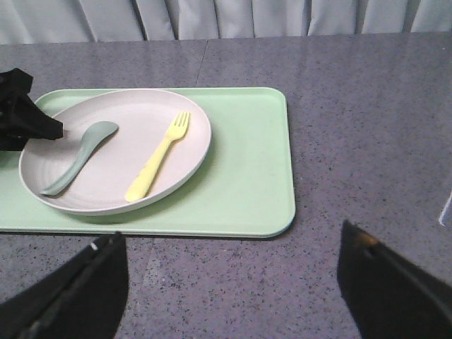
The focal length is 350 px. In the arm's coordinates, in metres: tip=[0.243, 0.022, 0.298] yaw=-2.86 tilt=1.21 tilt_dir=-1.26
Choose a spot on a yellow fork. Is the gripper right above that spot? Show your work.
Yellow fork: at (176, 131)
Going straight down, the gripper lands: below the picture
Gap right in the picture ≈ -0.082 m
Gap up in the picture ≈ 0.308 m
Picture right, in the arm's axes = (cos(yaw), sin(yaw)) = (cos(-2.86), sin(-2.86)) = (-0.961, -0.278)
Picture up, in the arm's axes = (-sin(yaw), cos(yaw)) = (0.278, -0.961)
Move = gap right * picture right + gap up * picture up = -0.082 * (-0.961, -0.278) + 0.308 * (0.278, -0.961) = (0.164, -0.273) m
Goal = tip + move = (0.243, 0.022) + (0.164, -0.273) = (0.407, -0.251) m
Length of the move = sqrt(0.164^2 + (-0.273)^2) = 0.318 m
Lined up (within 0.02 m)? 0.318 >= 0.02, so no
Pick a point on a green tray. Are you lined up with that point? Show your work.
Green tray: at (239, 194)
Going straight down, the gripper lands: below the picture
Gap right in the picture ≈ -0.004 m
Gap up in the picture ≈ 0.198 m
Picture right, in the arm's axes = (cos(yaw), sin(yaw)) = (cos(-2.86), sin(-2.86)) = (-0.961, -0.278)
Picture up, in the arm's axes = (-sin(yaw), cos(yaw)) = (0.278, -0.961)
Move = gap right * picture right + gap up * picture up = -0.004 * (-0.961, -0.278) + 0.198 * (0.278, -0.961) = (0.059, -0.189) m
Goal = tip + move = (0.243, 0.022) + (0.059, -0.189) = (0.302, -0.167) m
Length of the move = sqrt(0.059^2 + (-0.189)^2) = 0.198 m
Lined up (within 0.02 m)? 0.198 >= 0.02, so no
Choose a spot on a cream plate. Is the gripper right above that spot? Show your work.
Cream plate: at (143, 113)
Going straight down, the gripper lands: below the picture
Gap right in the picture ≈ -0.133 m
Gap up in the picture ≈ 0.354 m
Picture right, in the arm's axes = (cos(yaw), sin(yaw)) = (cos(-2.86), sin(-2.86)) = (-0.961, -0.278)
Picture up, in the arm's axes = (-sin(yaw), cos(yaw)) = (0.278, -0.961)
Move = gap right * picture right + gap up * picture up = -0.133 * (-0.961, -0.278) + 0.354 * (0.278, -0.961) = (0.226, -0.303) m
Goal = tip + move = (0.243, 0.022) + (0.226, -0.303) = (0.469, -0.281) m
Length of the move = sqrt(0.226^2 + (-0.303)^2) = 0.378 m
Lined up (within 0.02 m)? 0.378 >= 0.02, so no
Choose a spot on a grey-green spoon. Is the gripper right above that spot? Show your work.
Grey-green spoon: at (99, 130)
Going straight down, the gripper lands: below the picture
Gap right in the picture ≈ -0.180 m
Gap up in the picture ≈ 0.305 m
Picture right, in the arm's axes = (cos(yaw), sin(yaw)) = (cos(-2.86), sin(-2.86)) = (-0.961, -0.278)
Picture up, in the arm's axes = (-sin(yaw), cos(yaw)) = (0.278, -0.961)
Move = gap right * picture right + gap up * picture up = -0.180 * (-0.961, -0.278) + 0.305 * (0.278, -0.961) = (0.258, -0.243) m
Goal = tip + move = (0.243, 0.022) + (0.258, -0.243) = (0.501, -0.221) m
Length of the move = sqrt(0.258^2 + (-0.243)^2) = 0.354 m
Lined up (within 0.02 m)? 0.354 >= 0.02, so no
